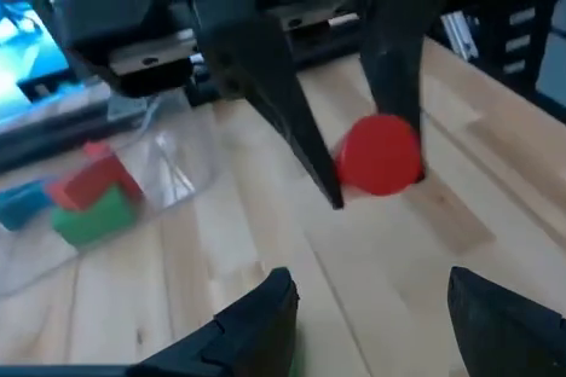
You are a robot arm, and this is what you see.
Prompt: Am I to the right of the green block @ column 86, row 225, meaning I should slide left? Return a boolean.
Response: True

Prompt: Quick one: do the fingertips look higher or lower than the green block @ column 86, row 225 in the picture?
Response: Lower

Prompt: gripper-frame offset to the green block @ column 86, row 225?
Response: 24.0 cm left, then 7.0 cm down, then 23.6 cm forward

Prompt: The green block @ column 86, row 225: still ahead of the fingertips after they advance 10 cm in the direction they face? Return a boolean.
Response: True

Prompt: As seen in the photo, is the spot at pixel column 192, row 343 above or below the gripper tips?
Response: Below

